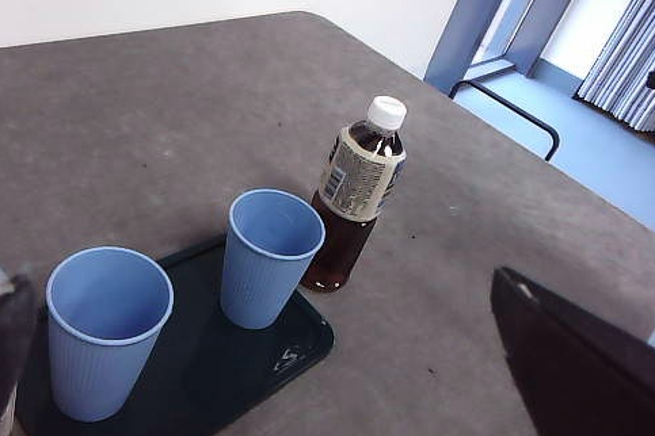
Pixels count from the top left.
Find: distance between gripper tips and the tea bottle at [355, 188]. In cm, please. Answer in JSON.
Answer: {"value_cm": 43.8}
